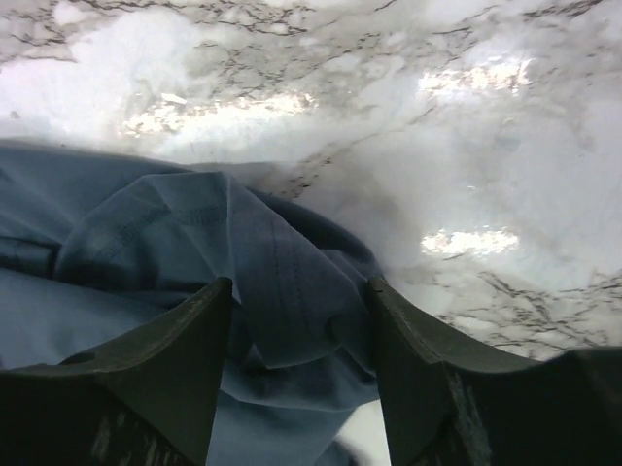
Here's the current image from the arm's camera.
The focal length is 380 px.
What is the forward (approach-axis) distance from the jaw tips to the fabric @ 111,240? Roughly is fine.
About 4 cm, forward only.
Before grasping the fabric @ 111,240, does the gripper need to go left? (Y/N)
Y
